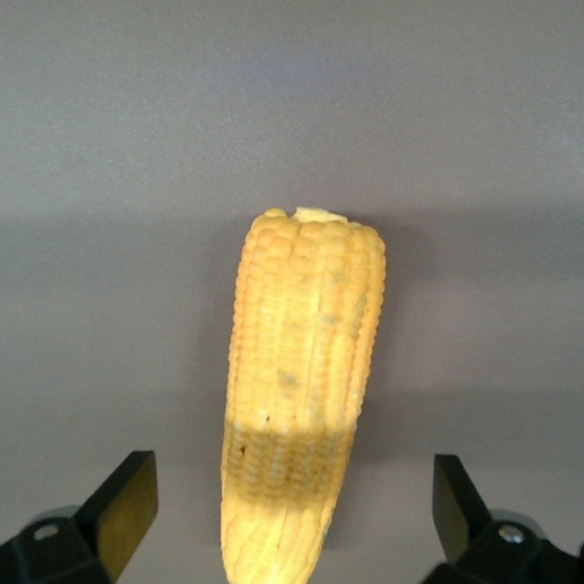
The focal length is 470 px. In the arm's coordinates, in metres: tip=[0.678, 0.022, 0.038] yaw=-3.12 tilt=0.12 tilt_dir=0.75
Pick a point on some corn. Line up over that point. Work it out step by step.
Corn: at (309, 285)
Going straight down, the gripper lands at: (299, 465)
Offset right in the image ~ 0.005 m
Offset up in the image ~ 0.065 m
Image right, in the arm's axes = (cos(yaw), sin(yaw)) = (cos(-3.12), sin(-3.12)) = (-1.000, -0.022)
Image up, in the arm's axes = (-sin(yaw), cos(yaw)) = (0.022, -1.000)
Move = offset right * image right + offset up * image up = 0.005 * (-1.000, -0.022) + 0.065 * (0.022, -1.000) = (-0.004, -0.065) m
Goal = tip + move = (0.678, 0.022) + (-0.004, -0.065) = (0.674, -0.043) m
Distance to move = sqrt((-0.004)**2 + (-0.065)**2) = 0.065 m
Lined up already (within 0.02 m)? 0.065 >= 0.02, so no
